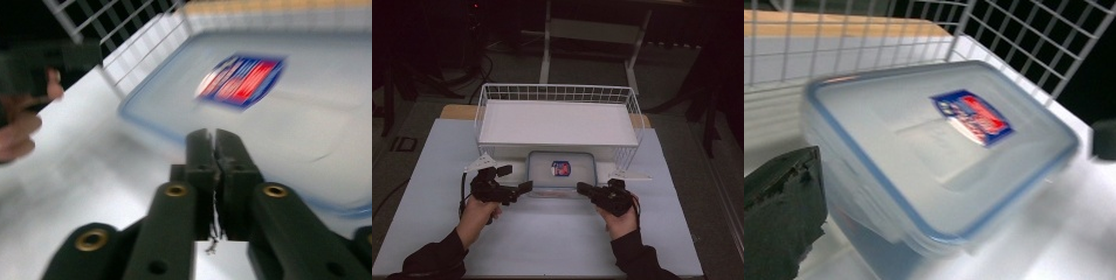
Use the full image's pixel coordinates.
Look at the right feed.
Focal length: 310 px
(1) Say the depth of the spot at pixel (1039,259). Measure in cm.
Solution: 24.9 cm
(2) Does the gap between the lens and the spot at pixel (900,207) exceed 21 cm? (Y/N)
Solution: N
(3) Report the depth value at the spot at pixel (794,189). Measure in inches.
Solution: 2.9 in
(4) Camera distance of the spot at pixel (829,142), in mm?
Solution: 161 mm
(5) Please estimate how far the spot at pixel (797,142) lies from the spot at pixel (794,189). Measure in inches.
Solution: 6.8 in
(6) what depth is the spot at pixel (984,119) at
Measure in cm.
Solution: 21.6 cm
